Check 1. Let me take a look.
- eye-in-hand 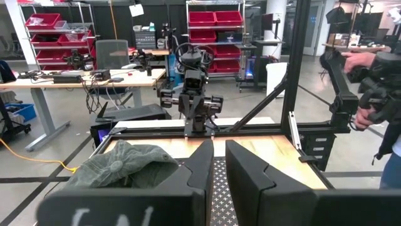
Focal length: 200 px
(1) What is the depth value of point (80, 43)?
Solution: About 360 centimetres from the camera.
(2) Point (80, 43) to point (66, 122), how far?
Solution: Best guess: 159 centimetres.
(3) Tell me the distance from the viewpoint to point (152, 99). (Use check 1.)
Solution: 318 centimetres from the camera.
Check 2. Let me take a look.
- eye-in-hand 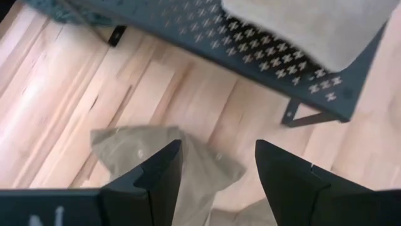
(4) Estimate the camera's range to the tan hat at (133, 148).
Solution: Approximately 25 centimetres.
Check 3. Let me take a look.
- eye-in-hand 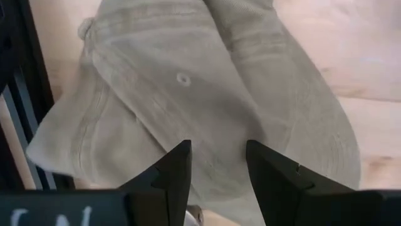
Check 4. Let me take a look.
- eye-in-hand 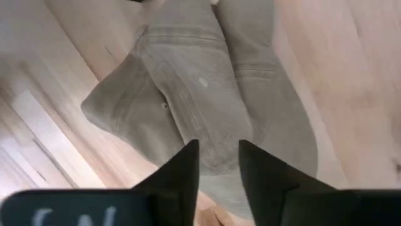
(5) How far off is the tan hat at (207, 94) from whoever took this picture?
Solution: Its depth is about 18 centimetres.
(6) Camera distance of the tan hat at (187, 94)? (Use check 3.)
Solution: Somewhere near 12 centimetres.
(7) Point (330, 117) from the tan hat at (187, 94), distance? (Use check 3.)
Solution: Straight line: 10 centimetres.
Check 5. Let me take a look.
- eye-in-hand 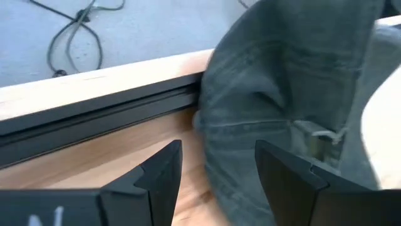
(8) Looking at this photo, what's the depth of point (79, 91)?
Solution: About 11 centimetres.
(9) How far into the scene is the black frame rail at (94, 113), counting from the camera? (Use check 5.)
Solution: Maybe 11 centimetres.
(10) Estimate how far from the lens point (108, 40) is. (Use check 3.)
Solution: Looks like 12 centimetres.
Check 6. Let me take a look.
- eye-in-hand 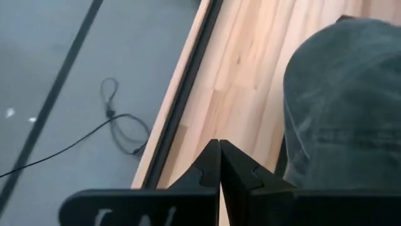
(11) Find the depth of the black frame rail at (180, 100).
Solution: Looks like 34 centimetres.
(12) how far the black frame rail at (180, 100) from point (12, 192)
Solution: I'd say 149 centimetres.
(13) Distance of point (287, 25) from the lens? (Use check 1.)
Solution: Somewhere near 382 centimetres.
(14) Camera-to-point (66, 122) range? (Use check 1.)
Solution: The depth is 287 centimetres.
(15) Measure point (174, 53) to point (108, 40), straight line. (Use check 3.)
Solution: Around 4 centimetres.
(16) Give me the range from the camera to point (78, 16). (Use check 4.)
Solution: Looks like 20 centimetres.
